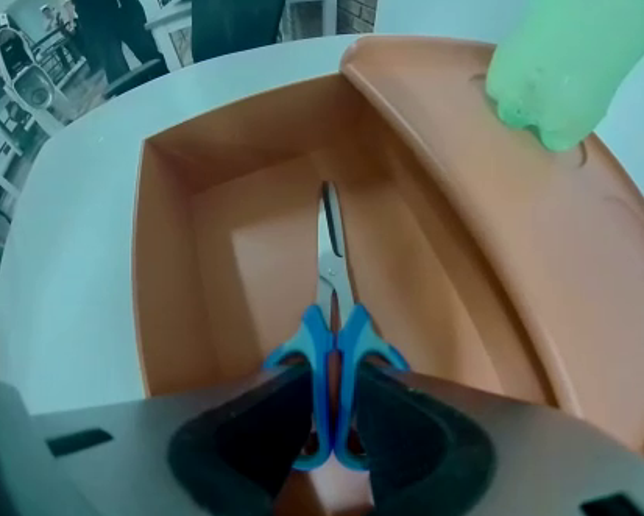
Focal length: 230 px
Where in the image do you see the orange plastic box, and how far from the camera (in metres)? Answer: (173, 276), 0.101 m
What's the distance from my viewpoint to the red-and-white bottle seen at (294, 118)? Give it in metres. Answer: No red-and-white bottle in view
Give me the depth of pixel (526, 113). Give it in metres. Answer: 0.075 m
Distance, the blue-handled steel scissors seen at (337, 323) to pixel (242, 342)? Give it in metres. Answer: 0.051 m
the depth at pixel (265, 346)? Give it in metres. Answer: 0.116 m
